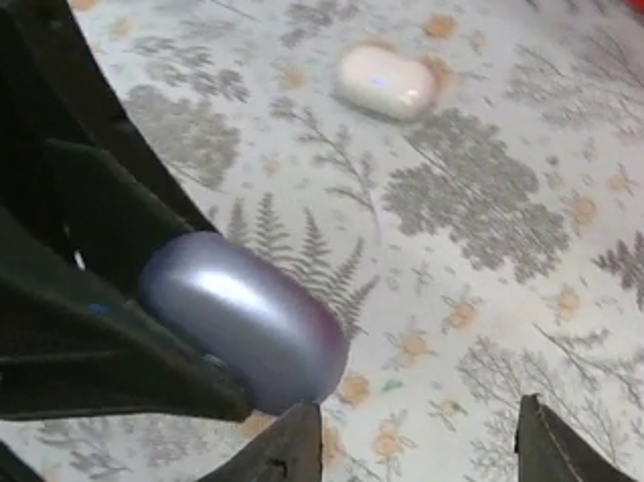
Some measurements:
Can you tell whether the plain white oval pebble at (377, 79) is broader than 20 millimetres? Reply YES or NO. YES
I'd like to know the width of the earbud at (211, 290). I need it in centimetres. About 3.0 centimetres across.
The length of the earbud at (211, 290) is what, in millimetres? About 60 millimetres, I think.
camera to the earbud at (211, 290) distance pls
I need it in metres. Approximately 0.213 metres.
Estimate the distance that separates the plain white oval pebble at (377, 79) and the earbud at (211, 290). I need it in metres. My estimate is 0.325 metres.
